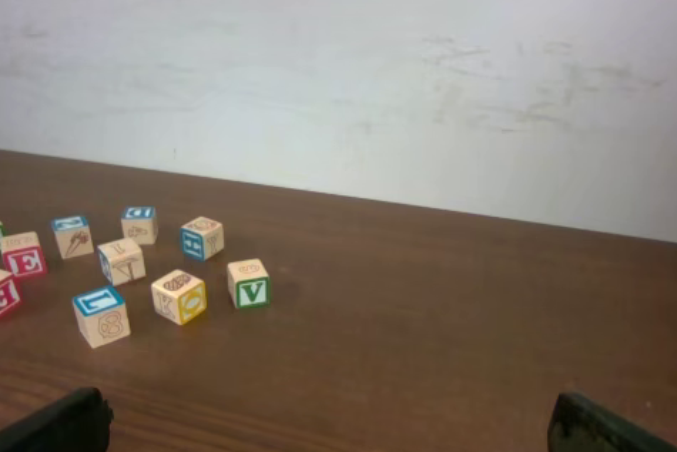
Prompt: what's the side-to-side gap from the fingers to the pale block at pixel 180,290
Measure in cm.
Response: left: 11.9cm

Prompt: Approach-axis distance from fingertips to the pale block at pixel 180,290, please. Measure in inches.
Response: 9.8in

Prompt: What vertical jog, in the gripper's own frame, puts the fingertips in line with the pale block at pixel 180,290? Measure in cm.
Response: down: 11.7cm

